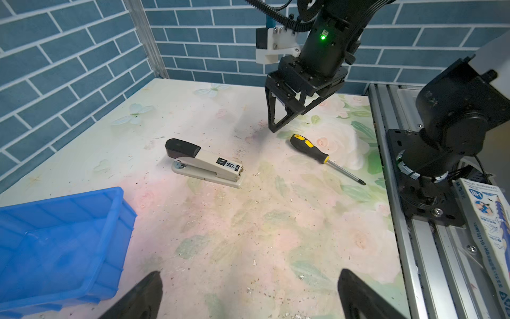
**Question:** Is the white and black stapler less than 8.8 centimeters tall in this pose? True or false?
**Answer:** true

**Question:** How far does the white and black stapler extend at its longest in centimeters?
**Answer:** 14.5

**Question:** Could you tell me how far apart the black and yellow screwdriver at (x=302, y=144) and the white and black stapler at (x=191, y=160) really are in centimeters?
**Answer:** 21.5

